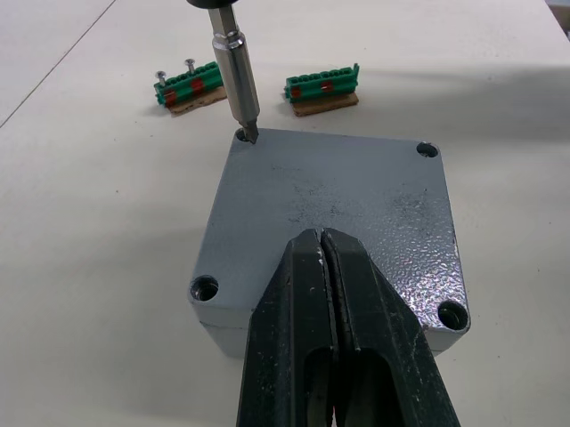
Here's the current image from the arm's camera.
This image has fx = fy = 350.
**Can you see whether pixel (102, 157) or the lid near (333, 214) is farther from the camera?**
Pixel (102, 157)

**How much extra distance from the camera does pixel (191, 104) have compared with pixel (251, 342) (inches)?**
6.5 inches

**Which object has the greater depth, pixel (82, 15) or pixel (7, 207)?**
Pixel (82, 15)

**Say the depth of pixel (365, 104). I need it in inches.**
9.0 inches

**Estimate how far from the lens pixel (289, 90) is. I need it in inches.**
8.5 inches

